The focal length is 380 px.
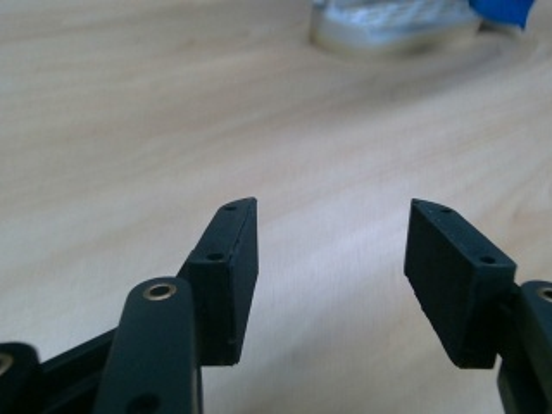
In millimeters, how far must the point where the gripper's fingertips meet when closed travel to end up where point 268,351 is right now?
52

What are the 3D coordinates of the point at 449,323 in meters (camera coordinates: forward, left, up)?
(0.077, -0.037, -0.025)

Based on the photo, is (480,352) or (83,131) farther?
(83,131)

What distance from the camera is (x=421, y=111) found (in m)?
0.233

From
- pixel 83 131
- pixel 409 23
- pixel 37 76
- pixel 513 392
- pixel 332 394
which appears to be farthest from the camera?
pixel 409 23

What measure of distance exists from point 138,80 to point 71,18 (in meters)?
0.099

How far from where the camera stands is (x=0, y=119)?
203 millimetres

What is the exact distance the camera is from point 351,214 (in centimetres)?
17.6

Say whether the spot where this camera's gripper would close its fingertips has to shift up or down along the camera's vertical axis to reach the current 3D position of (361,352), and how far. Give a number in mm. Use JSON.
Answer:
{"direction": "down", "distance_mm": 46}

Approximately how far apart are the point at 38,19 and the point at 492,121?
320mm

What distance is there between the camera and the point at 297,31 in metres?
0.291

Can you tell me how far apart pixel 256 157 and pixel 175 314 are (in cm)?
14.1

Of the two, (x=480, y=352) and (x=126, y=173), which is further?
(x=126, y=173)

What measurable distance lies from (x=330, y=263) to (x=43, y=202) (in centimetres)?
12.8

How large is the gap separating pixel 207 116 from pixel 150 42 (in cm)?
9.4

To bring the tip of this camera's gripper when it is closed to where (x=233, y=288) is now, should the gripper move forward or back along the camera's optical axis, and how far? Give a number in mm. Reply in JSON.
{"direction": "back", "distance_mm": 39}

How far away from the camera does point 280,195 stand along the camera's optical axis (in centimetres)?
18.1

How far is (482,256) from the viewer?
70 millimetres

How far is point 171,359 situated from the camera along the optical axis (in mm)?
53

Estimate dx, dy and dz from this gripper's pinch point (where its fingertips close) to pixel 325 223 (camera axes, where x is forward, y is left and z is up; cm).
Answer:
(5.9, -0.7, 0.0)

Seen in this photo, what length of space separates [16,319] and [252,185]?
10.6 cm

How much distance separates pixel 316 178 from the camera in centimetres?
19.0

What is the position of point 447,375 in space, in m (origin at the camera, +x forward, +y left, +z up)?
(0.131, -0.062, -0.061)

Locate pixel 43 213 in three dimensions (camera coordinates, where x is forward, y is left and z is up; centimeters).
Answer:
(16.6, 10.0, -0.3)

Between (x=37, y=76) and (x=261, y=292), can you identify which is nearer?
(x=261, y=292)

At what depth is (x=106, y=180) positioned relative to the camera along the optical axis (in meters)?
0.180

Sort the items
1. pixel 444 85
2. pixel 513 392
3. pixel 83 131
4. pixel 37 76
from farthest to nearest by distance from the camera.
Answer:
1. pixel 444 85
2. pixel 37 76
3. pixel 83 131
4. pixel 513 392
